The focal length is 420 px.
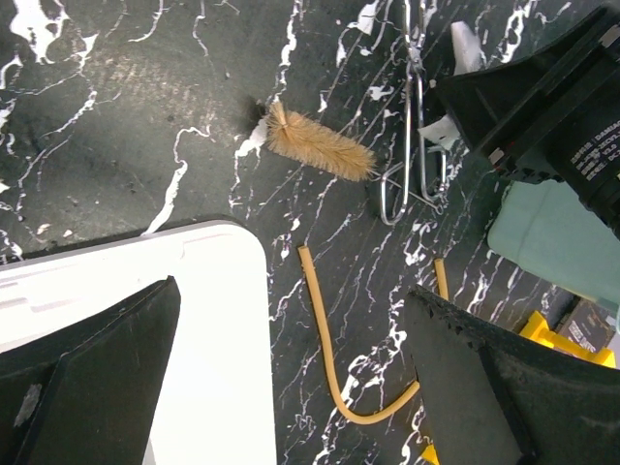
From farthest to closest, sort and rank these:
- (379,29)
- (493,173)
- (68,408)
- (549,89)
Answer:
(493,173)
(379,29)
(549,89)
(68,408)

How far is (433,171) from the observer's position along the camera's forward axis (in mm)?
357

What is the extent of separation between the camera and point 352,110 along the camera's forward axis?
292 millimetres

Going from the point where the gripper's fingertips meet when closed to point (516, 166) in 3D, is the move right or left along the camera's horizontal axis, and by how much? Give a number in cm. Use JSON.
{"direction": "right", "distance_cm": 13.3}

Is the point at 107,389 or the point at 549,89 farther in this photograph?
the point at 549,89

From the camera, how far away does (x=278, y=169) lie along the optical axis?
0.28 metres

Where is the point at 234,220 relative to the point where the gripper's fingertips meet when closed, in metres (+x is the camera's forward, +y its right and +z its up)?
(0.120, -0.041, 0.027)

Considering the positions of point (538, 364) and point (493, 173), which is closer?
point (538, 364)

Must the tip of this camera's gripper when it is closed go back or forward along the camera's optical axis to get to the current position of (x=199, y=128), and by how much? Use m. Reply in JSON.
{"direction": "forward", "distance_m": 0.089}

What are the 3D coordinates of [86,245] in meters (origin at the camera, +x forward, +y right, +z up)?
(0.224, -0.122, -0.007)

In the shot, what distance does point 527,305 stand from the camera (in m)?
0.53

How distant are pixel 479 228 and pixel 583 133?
0.648ft

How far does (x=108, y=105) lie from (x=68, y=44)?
31 millimetres

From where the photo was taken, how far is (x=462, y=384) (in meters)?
0.10

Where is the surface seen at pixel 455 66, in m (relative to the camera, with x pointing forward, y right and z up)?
(0.324, 0.111, 0.127)

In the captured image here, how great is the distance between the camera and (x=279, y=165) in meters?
0.27

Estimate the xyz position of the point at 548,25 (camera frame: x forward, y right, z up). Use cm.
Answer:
(37.9, 21.3, 18.4)

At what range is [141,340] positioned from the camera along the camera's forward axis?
0.11 metres

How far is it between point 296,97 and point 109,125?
113 millimetres

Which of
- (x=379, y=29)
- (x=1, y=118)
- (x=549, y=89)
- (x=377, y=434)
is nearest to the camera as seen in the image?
(x=1, y=118)

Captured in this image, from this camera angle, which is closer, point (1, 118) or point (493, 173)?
point (1, 118)

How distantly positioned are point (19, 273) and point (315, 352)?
224 millimetres

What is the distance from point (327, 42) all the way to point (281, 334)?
0.688ft

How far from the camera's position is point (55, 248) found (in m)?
0.22

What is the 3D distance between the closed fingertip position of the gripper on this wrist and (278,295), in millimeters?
163

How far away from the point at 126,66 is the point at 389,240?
0.23 metres

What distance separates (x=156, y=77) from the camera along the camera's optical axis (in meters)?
0.22
